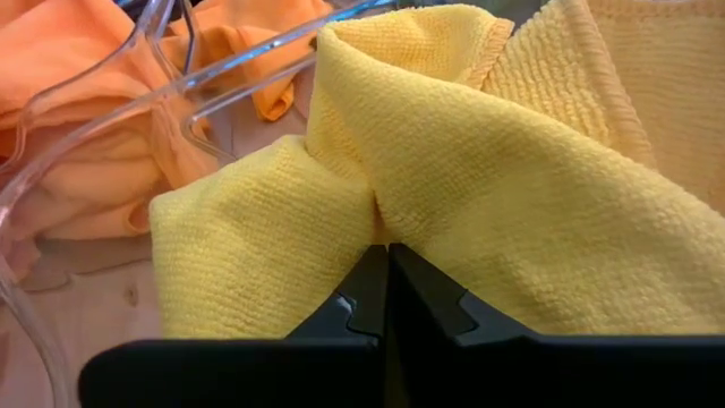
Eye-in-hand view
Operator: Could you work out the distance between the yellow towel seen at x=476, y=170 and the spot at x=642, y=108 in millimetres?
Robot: 59
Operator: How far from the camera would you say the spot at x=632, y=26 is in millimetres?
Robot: 113
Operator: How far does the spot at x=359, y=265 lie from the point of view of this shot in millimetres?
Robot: 90
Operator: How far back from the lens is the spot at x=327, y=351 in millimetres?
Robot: 35
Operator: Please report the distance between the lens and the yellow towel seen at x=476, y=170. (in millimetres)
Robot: 99
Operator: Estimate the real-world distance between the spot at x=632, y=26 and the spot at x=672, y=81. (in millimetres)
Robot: 21
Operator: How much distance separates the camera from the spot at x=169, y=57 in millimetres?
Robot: 314
